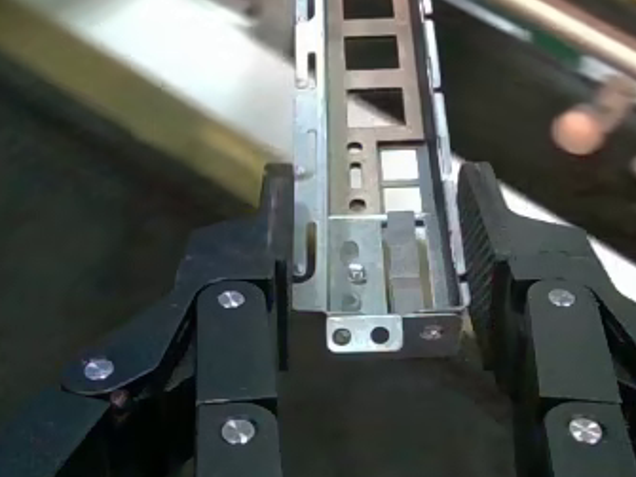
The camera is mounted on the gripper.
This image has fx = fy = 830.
depth from camera for the spot at pixel (44, 360)
Answer: 303 millimeters
How far are the spot at pixel (44, 360) and the spot at pixel (401, 447) from each other?
Answer: 140 millimeters
From this vantage point, how far off is the spot at pixel (401, 447)?
Answer: 330 millimeters
the depth at the spot at pixel (130, 386)?
Answer: 108 millimeters
What distance separates the spot at pixel (346, 16) from the spot at pixel (109, 329)?
Answer: 172 millimeters
Estimate the distance from the camera to the spot at pixel (581, 0).
Answer: 873 millimeters
How far back is the spot at pixel (109, 329) relative to the spot at pixel (346, 16), as seen by the camera?
Answer: 118 millimeters
Say how far the spot at pixel (331, 443) is from the spot at pixel (130, 386).
Answer: 224 millimeters
